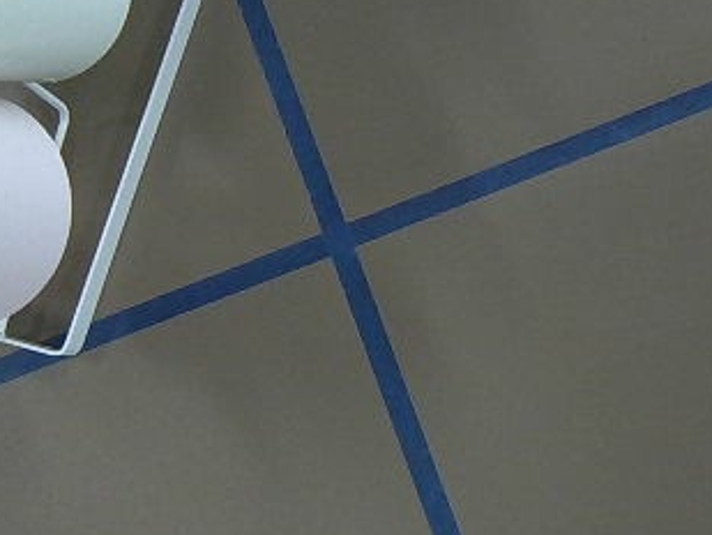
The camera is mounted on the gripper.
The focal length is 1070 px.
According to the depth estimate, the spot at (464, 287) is 16.5 in from the camera.
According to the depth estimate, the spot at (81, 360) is 17.4 in from the camera.
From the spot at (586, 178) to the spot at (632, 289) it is 1.9 in.
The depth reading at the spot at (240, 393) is 16.9 in.
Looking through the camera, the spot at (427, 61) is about 16.9 in away.
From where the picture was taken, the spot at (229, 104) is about 17.4 in away.
